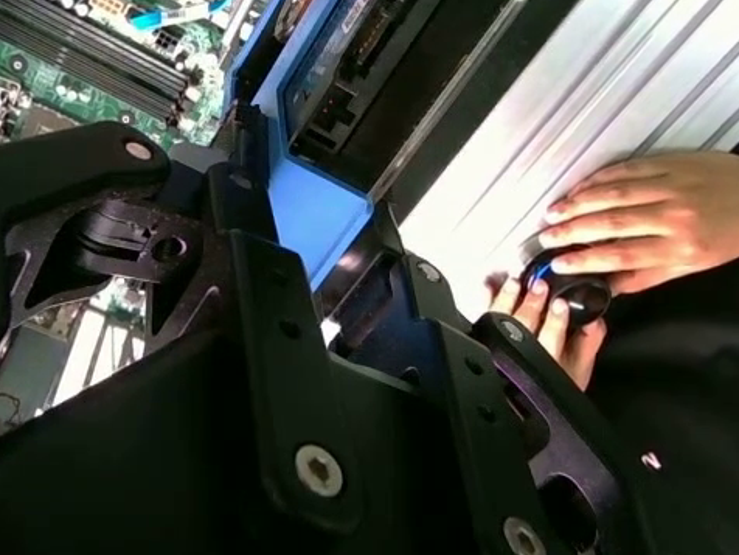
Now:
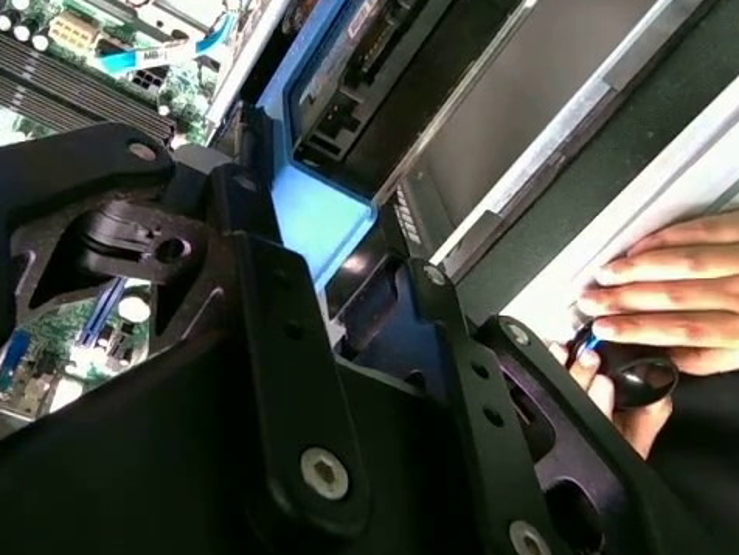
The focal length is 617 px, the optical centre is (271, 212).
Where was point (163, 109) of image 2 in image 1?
[179, 65]
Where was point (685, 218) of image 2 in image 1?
[613, 162]
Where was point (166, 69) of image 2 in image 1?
[183, 30]
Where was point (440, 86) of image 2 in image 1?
moved
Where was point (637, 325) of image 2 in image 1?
[582, 257]
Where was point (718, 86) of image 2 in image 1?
[566, 7]
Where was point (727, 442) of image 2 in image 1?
[669, 375]
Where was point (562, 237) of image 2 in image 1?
[473, 121]
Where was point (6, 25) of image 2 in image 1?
out of view
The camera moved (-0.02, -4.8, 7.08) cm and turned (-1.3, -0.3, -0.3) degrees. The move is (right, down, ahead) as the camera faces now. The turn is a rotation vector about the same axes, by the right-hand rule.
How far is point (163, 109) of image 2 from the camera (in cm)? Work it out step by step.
In image 1: (179, 65)
Lens distortion: small
Without the rotation = (179, 65) rotated by (1.3, 0.3, 0.3) degrees = (183, 50)
Disparity in y = 50 - 109 = -59 px
Pixels from centre = 50 - 212 = -162 px
Depth = (focal length * move down - pixels from centre * move ahead) / disparity = (617 * (-4.8) - (-162) * 7.08) / (-59) = (-2961.6 - (-1146.96)) / (-59) = -1814.64 / (-59) = 30.8 cm
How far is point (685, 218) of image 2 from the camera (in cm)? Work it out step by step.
In image 1: (613, 162)
Lens distortion: small
Without the rotation = (613, 162) rotated by (1.3, 0.3, 0.3) degrees = (618, 150)
Disparity in y = 150 - 218 = -68 px
Pixels from centre = 150 - 212 = -62 px
Depth = (focal length * move down - pixels from centre * move ahead) / disparity = (617 * (-4.8) - (-62) * 7.08) / (-68) = (-2961.6 - (-438.96)) / (-68) = -2522.64 / (-68) = 37.1 cm
